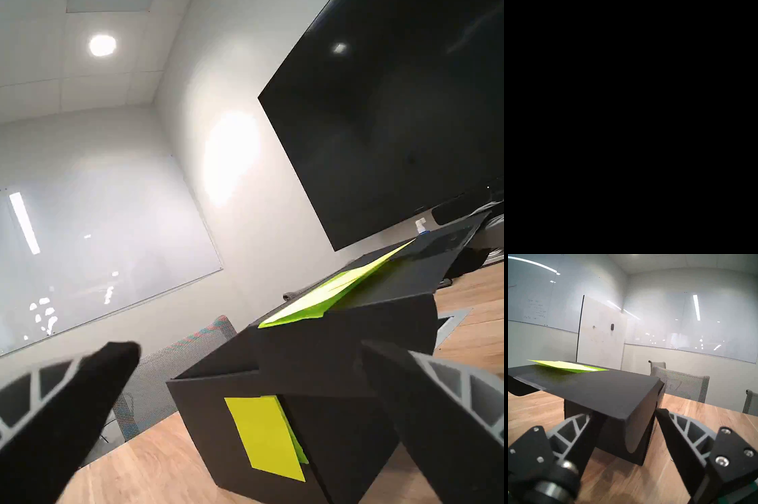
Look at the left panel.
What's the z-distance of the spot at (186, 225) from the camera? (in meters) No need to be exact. The depth is 2.95 m.
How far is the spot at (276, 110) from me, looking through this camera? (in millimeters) Somewhere near 1695 mm.
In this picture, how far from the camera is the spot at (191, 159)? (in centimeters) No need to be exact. It's 285 cm away.
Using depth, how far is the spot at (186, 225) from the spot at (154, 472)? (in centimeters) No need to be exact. That's roughly 255 cm.
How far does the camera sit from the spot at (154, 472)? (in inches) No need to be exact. About 20 in.
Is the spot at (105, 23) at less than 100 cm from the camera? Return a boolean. false
